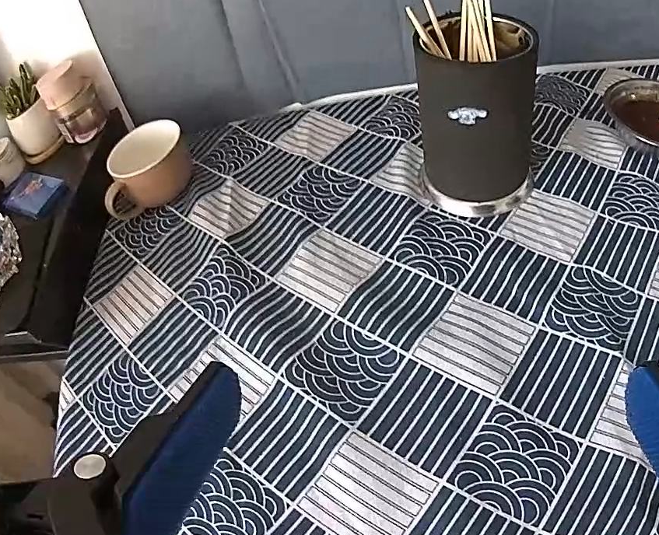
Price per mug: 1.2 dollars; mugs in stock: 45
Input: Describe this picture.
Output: An open gripper with blue pads is held over a table covered by a navy and white patterned cloth, with a few items near the far edge and a dark shelf to the left.
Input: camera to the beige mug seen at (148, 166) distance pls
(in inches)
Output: 19.5in.
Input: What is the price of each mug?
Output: Each mug costs 1.2 dollars.
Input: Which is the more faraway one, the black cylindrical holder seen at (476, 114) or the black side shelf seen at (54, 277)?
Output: That's the black side shelf.
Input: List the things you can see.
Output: Mug, black holder with wooden sticks, bowl of dark liquid, tablecloth, potted plant, jar, dark shelf, blue gripper pads
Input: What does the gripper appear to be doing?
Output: Hovering open over a table
